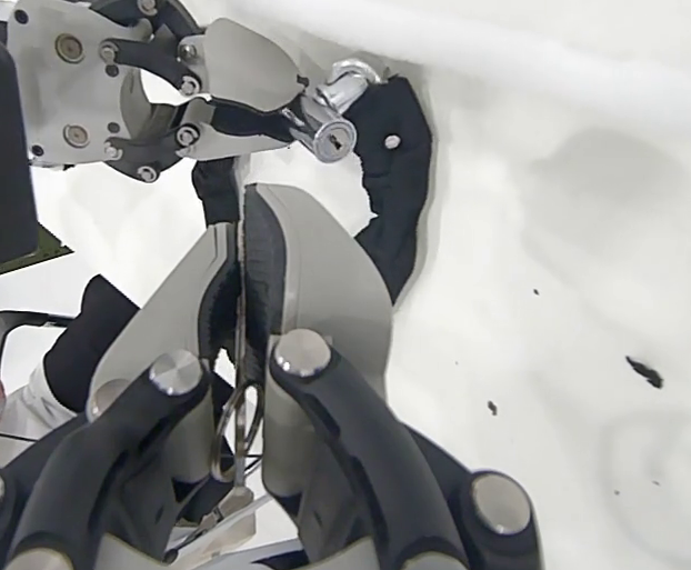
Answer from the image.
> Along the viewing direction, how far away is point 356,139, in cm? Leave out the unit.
22.4
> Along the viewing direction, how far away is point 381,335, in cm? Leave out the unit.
10.1
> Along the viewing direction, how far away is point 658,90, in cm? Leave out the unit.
14.5
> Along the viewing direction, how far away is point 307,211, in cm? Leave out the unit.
10.9
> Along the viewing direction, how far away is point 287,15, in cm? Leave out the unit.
21.0
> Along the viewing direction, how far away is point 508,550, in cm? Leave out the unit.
7.2
